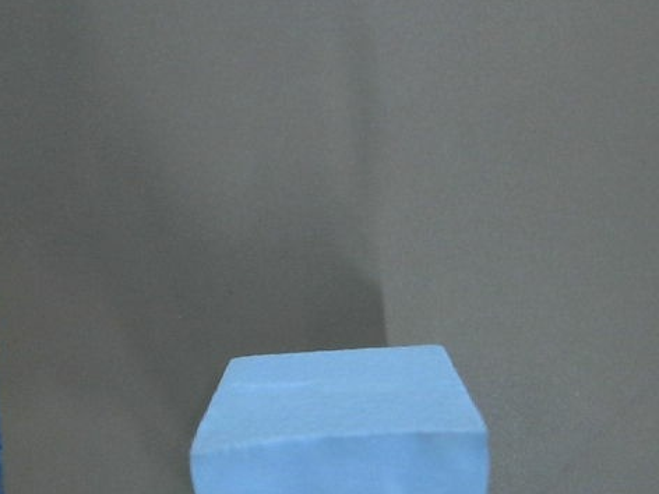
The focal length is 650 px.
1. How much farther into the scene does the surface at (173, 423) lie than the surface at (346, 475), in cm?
Relative to the surface at (346, 475), the surface at (173, 423) is further back by 7.6 centimetres.
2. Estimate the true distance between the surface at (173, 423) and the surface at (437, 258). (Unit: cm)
A straight line from the surface at (173, 423) to the surface at (437, 258) would be 10.0 centimetres long.
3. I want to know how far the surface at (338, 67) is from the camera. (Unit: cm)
The camera is separated from the surface at (338, 67) by 20.3 centimetres.
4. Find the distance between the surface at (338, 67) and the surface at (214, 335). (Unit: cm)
In the real scene, the surface at (338, 67) and the surface at (214, 335) are separated by 9.4 centimetres, point to point.
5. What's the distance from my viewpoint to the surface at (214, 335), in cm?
Relative to the camera, the surface at (214, 335) sits at a depth of 20.7 centimetres.
